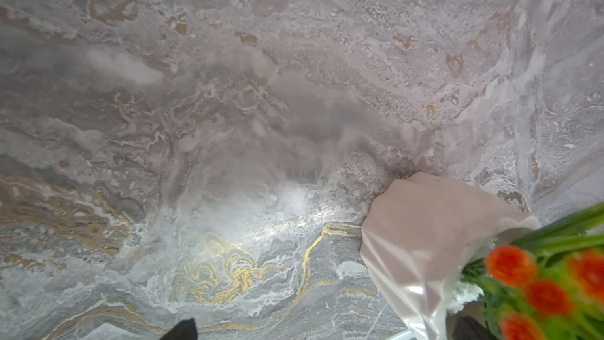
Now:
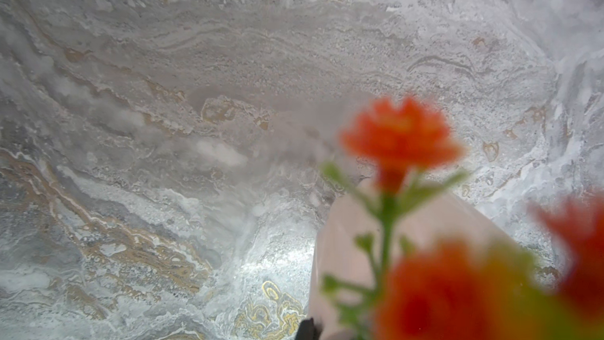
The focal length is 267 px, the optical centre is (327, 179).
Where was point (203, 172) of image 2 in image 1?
[103, 94]
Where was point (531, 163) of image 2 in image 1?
[495, 79]
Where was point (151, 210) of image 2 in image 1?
[31, 149]
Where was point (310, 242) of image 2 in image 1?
[258, 181]
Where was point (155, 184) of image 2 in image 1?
[33, 112]
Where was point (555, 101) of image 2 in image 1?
[519, 8]
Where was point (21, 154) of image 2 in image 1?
out of view
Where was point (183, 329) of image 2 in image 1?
[104, 301]
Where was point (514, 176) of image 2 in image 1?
[479, 94]
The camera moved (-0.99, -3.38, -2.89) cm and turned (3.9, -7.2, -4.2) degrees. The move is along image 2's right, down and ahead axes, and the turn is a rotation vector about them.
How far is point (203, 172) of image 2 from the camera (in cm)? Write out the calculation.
Same point in image 1: (103, 94)
Lens distortion: small
Corrected for the turn = (103, 94) rotated by (-3.9, 7.2, 4.2) degrees = (164, 107)
Disparity in y = 107 - 172 = -65 px
Pixels from centre = 107 - 179 = -72 px
Depth = (focal length × move down - pixels from centre × move ahead) / disparity = (267 × (-3.38) - (-72) × (-2.89)) / (-65) = (-902.46 - 208.08) / (-65) = -1110.54 / (-65) = 17.1 cm
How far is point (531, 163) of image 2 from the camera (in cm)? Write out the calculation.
Same point in image 1: (495, 79)
Lens distortion: small, but non-square pixels can throw off triangulation
Estimated depth ≈ 21.1 cm
